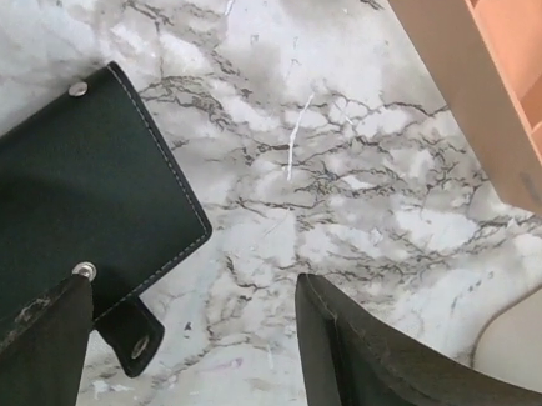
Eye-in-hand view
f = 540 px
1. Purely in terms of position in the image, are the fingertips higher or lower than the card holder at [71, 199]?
lower
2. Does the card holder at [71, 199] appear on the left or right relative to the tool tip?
left
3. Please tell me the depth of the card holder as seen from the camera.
18.8 centimeters
